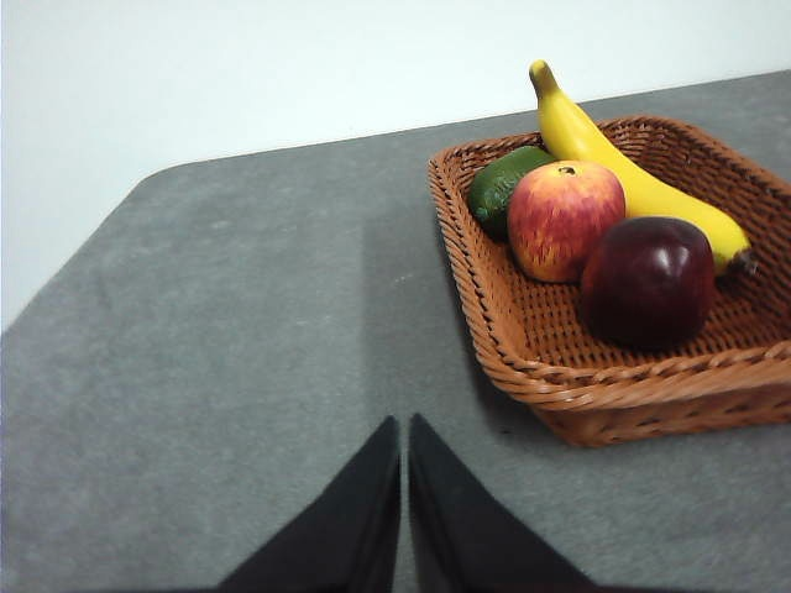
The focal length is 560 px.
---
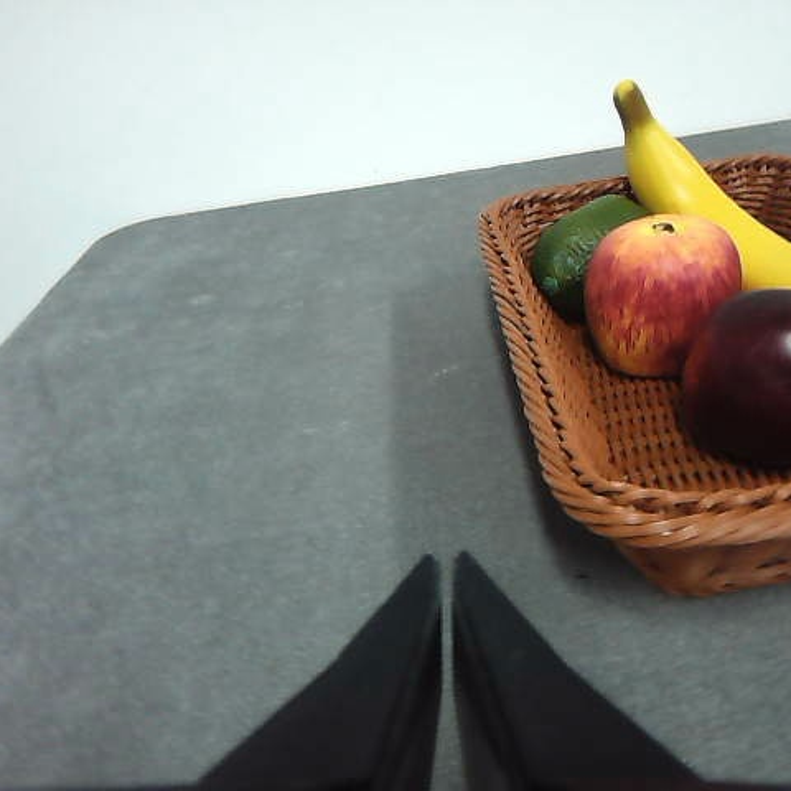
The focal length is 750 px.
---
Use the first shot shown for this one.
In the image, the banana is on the right.
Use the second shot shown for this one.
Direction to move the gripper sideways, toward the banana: right.
